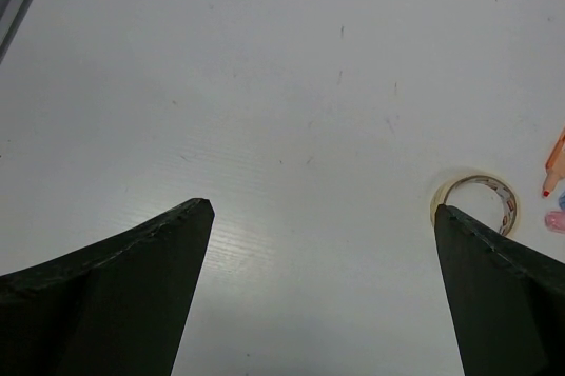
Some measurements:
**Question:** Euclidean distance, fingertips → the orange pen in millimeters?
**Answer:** Approx. 426 mm.

